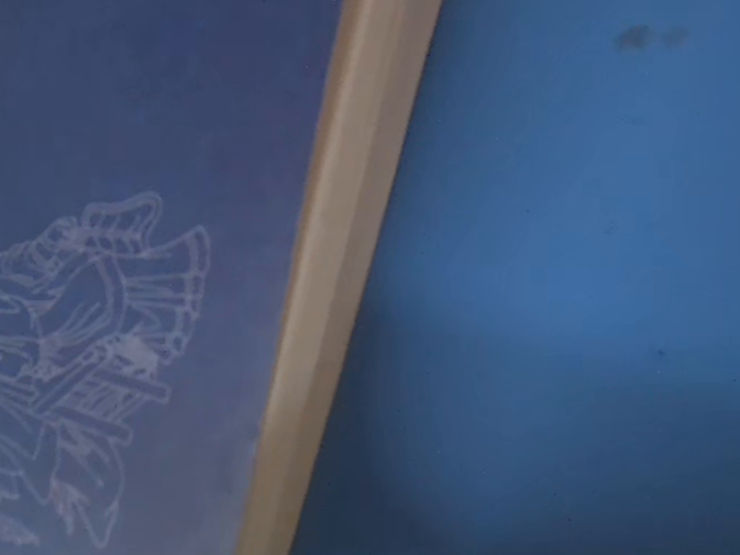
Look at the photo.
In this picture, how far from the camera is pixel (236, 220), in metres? approximately 0.092 metres
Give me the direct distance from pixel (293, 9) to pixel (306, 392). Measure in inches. approximately 1.8 inches
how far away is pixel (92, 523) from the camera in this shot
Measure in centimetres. approximately 9.1 centimetres
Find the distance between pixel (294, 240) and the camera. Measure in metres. approximately 0.090 metres
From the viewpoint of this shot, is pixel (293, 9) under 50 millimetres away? no
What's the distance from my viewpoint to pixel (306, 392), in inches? approximately 3.9 inches
